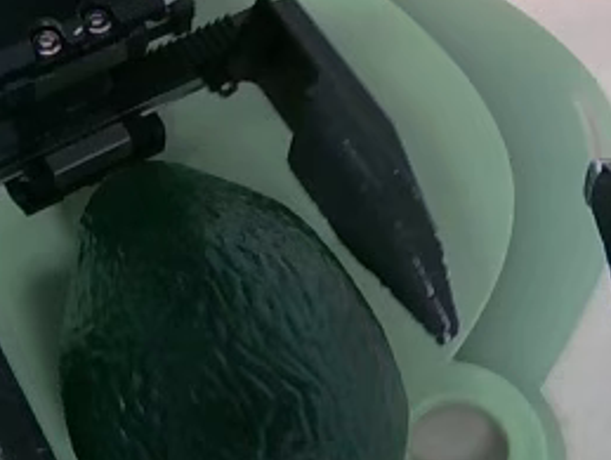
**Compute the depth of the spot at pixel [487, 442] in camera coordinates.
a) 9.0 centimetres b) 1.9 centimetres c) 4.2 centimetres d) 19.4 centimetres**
d

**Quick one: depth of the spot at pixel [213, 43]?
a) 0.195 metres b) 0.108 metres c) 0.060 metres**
a

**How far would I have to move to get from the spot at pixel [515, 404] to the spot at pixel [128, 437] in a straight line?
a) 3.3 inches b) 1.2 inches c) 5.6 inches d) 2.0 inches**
a

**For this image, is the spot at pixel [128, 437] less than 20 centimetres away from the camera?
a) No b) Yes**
b

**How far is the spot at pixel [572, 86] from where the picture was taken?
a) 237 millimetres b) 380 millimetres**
a

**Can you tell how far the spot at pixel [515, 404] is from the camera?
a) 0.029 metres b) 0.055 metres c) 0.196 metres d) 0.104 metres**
c

